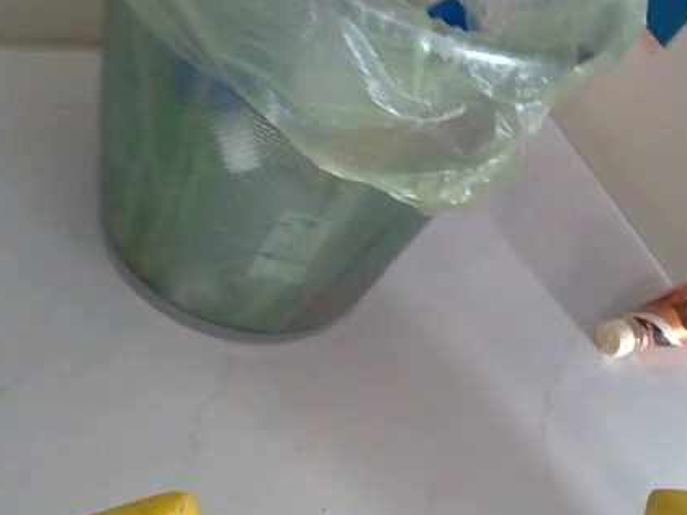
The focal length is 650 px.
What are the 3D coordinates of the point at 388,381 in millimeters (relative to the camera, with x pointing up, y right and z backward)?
(-93, 34, -478)

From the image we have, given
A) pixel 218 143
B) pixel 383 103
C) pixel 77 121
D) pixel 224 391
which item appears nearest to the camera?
pixel 383 103

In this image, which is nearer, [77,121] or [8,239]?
[8,239]

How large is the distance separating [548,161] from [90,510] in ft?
1.94

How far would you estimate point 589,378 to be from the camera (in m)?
0.56

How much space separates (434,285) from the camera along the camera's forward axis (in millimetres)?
552

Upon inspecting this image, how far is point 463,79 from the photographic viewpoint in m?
0.24

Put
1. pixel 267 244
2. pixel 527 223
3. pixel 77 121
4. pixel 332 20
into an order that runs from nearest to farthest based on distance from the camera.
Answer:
pixel 332 20 → pixel 267 244 → pixel 77 121 → pixel 527 223

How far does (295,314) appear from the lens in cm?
43.7

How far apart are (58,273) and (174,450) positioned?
14.1 cm

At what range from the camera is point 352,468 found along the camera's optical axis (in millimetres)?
427

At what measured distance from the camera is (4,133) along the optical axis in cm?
48.8

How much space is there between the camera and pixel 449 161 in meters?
0.28

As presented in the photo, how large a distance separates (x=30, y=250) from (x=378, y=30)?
1.026ft

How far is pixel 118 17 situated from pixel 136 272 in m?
0.17

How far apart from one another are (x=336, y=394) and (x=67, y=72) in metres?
0.34

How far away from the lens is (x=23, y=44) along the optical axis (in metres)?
0.55

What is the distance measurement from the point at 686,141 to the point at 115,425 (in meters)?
0.69

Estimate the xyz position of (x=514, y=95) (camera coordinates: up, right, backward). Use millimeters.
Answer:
(66, 69, -257)

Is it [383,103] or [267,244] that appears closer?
[383,103]

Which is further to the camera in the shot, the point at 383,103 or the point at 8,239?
the point at 8,239

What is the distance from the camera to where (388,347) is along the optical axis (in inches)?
19.56

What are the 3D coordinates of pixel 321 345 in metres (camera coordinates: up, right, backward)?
(-0.065, -0.015, -0.477)
